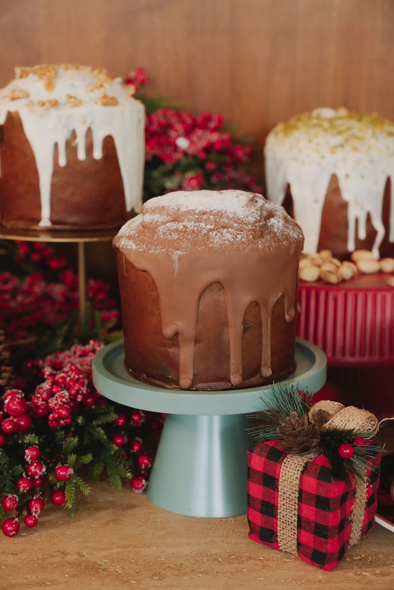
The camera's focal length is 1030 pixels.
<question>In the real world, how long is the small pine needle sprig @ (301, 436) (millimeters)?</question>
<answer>About 112 millimeters, I think.</answer>
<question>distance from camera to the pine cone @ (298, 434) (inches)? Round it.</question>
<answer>The camera is 35 inches from the pine cone @ (298, 434).</answer>
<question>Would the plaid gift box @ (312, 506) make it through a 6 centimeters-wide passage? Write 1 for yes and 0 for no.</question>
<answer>0</answer>
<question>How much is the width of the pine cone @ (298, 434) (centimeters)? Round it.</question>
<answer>I'd estimate 4 centimeters.</answer>
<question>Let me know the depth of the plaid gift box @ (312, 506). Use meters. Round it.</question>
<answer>The camera is 0.88 meters from the plaid gift box @ (312, 506).</answer>
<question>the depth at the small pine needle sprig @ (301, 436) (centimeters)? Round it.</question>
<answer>Its depth is about 89 centimeters.</answer>
